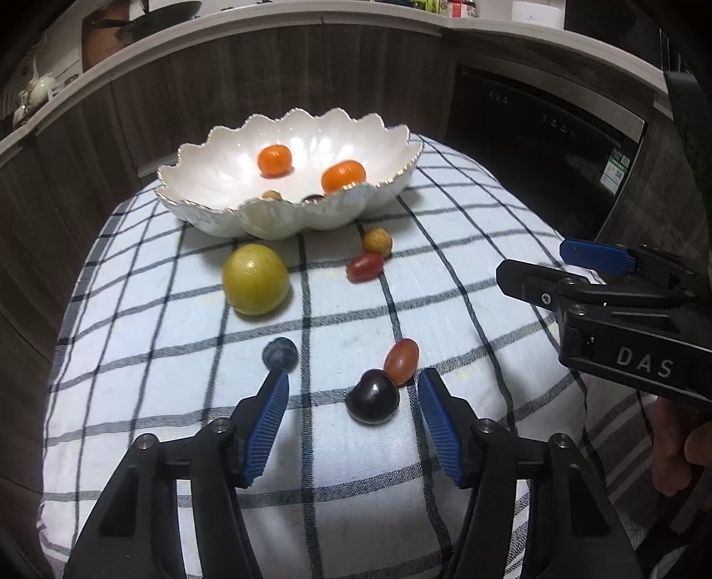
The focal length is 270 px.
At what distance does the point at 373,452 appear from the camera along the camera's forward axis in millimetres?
130

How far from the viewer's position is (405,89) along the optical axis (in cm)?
62.7

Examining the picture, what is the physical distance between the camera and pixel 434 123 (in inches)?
29.08

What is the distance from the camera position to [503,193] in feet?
0.98

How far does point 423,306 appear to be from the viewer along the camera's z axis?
19.3 centimetres

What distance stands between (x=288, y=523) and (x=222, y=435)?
0.08m

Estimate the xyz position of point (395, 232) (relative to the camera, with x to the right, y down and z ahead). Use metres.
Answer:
(0.041, -0.067, 0.249)

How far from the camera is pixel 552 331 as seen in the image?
173 mm

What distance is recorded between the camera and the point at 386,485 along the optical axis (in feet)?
0.39

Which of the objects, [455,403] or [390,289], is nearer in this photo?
[455,403]

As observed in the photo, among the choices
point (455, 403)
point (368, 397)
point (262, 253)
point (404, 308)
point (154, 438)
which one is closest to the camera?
point (154, 438)

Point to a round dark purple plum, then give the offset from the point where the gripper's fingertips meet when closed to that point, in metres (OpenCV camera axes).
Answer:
(372, 395), offset (0.010, 0.011, 0.001)

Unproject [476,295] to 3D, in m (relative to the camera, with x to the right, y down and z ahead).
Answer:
(0.098, -0.007, 0.200)

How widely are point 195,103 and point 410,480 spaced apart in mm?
853

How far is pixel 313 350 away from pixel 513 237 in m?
0.23

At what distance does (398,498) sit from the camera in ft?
0.37

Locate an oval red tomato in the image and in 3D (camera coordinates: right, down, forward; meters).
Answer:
(402,361), at (0.028, 0.032, 0.150)

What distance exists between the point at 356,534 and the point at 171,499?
0.314 feet

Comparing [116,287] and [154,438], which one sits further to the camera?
[116,287]
